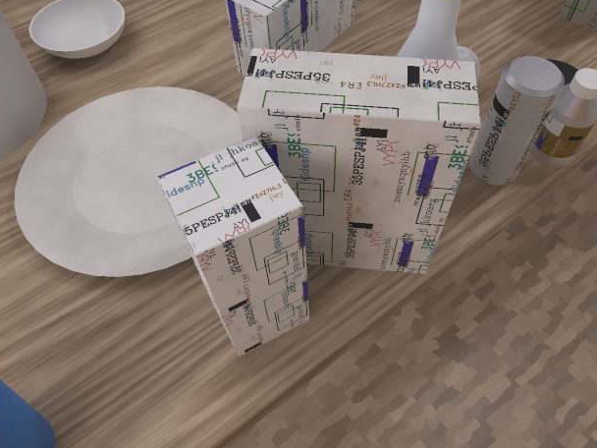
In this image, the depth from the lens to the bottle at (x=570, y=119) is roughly 0.50 metres.
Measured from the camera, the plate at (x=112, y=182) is 0.56 metres away.
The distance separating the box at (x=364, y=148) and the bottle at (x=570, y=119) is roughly 0.28 metres.
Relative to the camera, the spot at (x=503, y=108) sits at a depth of 0.46 metres.
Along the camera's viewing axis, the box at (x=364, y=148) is 0.35 metres out.
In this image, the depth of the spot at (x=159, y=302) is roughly 0.48 metres.
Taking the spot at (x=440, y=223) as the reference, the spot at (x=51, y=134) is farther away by 0.18 metres.
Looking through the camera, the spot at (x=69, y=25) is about 0.71 metres away.
